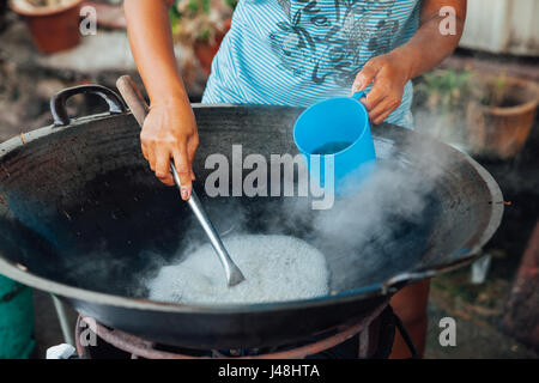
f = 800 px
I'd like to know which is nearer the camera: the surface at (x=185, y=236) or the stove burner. stove burner
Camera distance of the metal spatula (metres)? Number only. 1.20
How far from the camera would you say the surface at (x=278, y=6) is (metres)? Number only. 1.32
